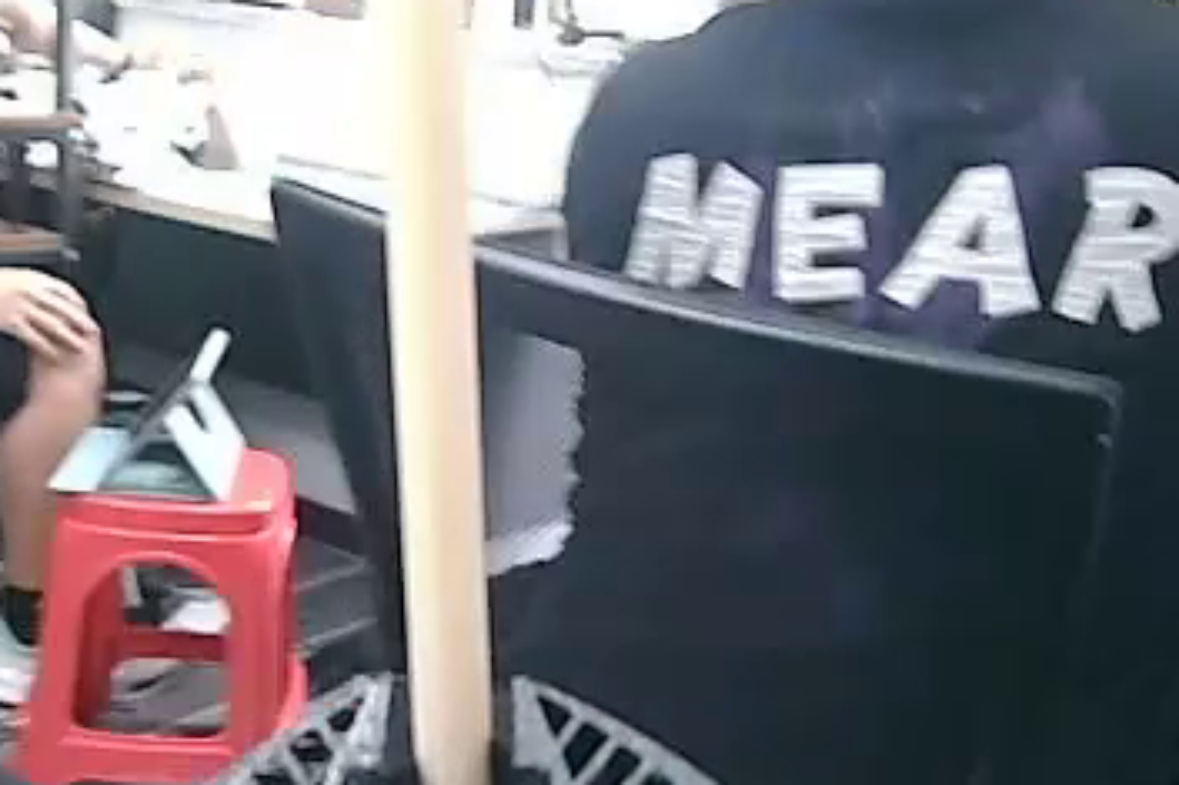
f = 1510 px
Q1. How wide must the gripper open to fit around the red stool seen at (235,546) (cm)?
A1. 27 centimetres

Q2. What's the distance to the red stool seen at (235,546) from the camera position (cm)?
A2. 167 centimetres

